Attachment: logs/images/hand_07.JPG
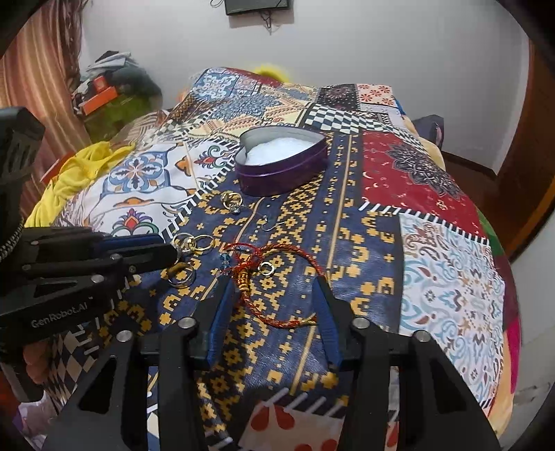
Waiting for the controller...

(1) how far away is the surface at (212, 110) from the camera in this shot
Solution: 35.0 cm.
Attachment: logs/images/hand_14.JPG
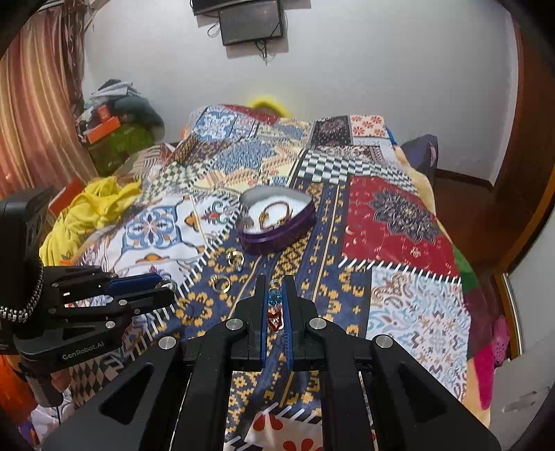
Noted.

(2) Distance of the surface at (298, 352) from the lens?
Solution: 6.7 cm.
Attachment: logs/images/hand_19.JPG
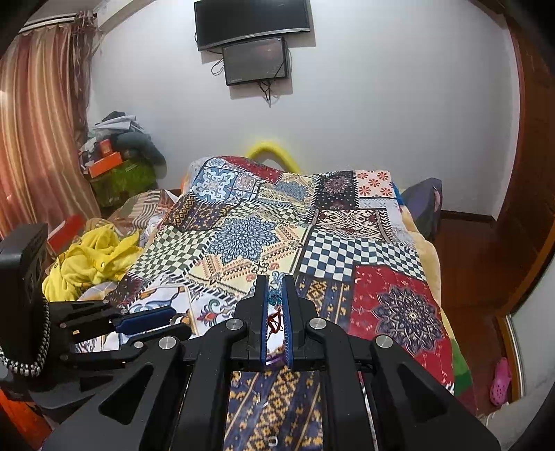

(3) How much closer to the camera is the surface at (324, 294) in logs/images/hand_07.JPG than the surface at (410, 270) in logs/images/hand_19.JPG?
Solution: 23.3 cm.
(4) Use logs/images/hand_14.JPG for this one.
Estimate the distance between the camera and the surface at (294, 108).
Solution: 129.2 cm.
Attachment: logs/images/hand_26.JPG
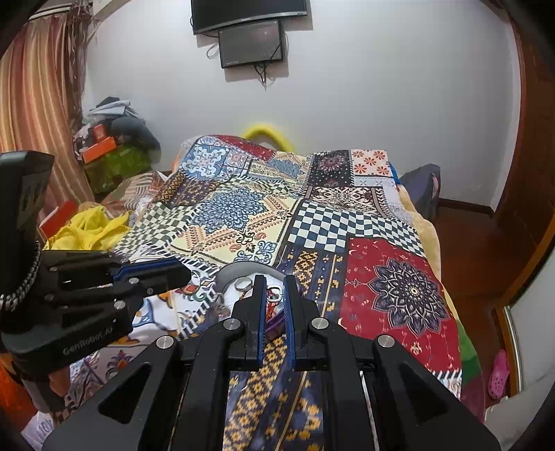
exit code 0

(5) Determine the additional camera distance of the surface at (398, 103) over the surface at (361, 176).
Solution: 40.4 cm.
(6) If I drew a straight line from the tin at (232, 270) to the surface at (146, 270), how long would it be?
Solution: 12.7 cm.
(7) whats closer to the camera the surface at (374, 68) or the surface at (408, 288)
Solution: The surface at (408, 288).
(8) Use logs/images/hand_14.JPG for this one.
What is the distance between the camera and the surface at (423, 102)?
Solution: 99.3 cm.
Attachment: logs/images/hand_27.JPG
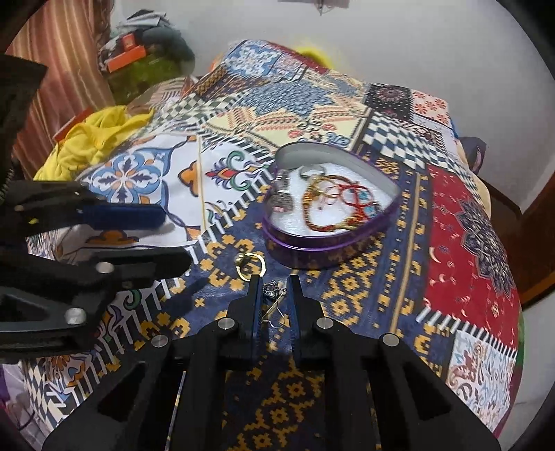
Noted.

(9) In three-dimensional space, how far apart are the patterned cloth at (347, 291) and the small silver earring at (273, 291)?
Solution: 4.5 cm.
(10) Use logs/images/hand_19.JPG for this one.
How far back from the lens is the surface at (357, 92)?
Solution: 103.8 cm.
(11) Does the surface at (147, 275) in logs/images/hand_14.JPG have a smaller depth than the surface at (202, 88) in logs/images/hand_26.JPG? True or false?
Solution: True.
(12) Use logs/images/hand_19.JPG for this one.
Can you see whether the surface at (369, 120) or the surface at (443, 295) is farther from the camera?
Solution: The surface at (369, 120).
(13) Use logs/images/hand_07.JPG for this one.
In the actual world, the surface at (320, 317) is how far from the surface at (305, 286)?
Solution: 3.7 cm.
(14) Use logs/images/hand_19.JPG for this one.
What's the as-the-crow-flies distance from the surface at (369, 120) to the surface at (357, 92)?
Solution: 20.1 cm.
